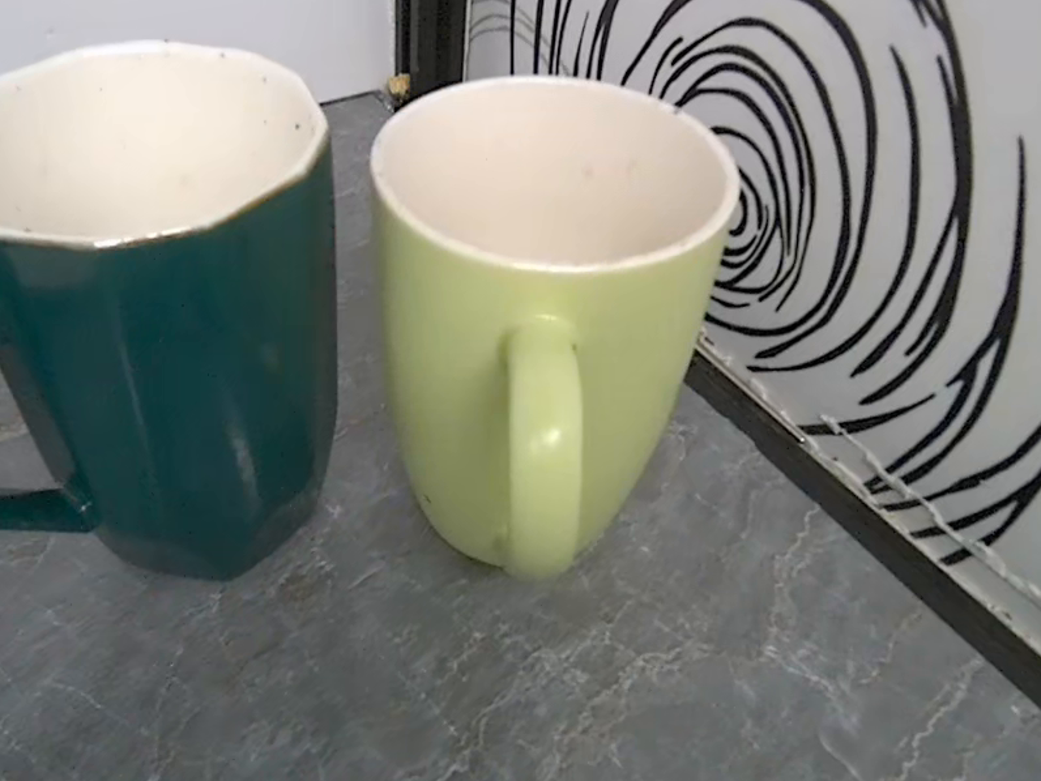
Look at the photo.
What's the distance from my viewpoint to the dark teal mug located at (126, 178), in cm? 22.0
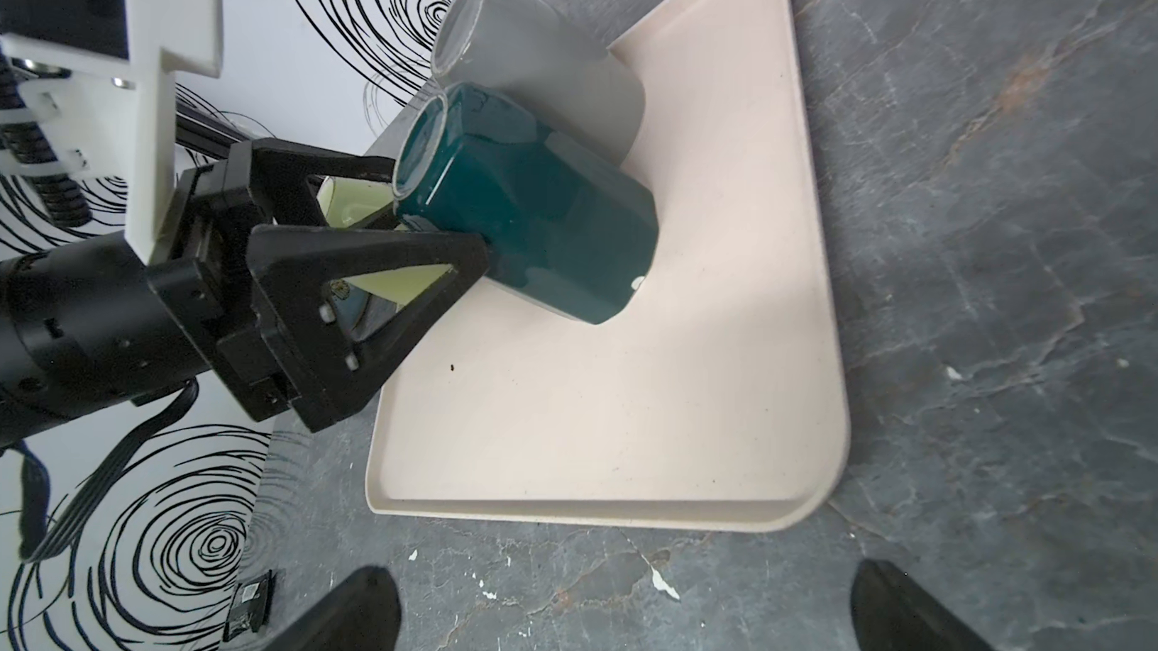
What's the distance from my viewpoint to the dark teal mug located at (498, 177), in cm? 19.7
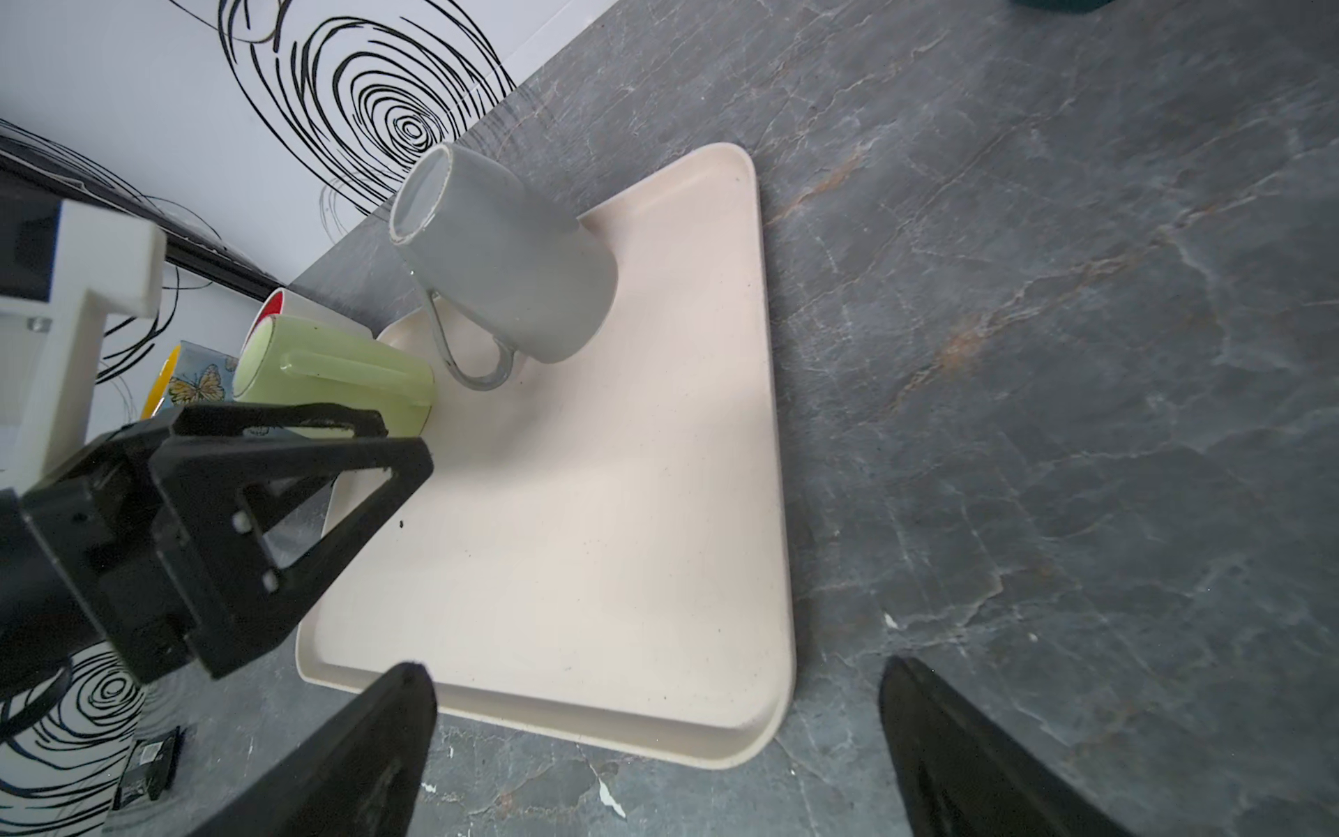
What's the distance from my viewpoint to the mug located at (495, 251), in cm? 22.7
